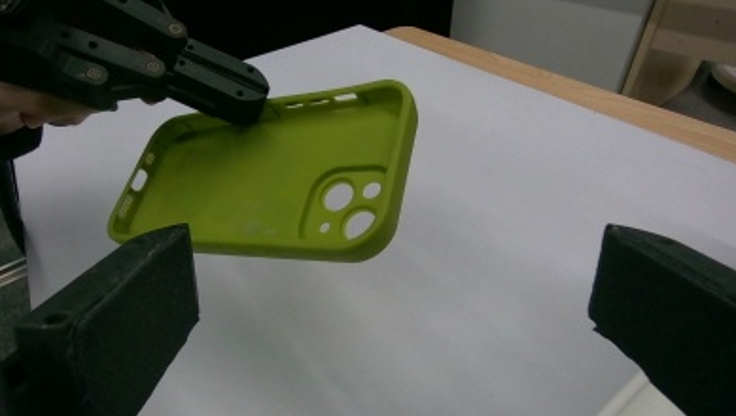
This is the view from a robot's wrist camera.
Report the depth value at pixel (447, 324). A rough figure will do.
24 cm
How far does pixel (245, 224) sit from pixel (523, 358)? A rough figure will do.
16 cm
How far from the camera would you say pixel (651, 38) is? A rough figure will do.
126 cm
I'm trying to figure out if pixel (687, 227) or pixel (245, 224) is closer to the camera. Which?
pixel (245, 224)
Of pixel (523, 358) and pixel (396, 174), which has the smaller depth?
pixel (396, 174)
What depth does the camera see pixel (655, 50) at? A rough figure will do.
128 cm
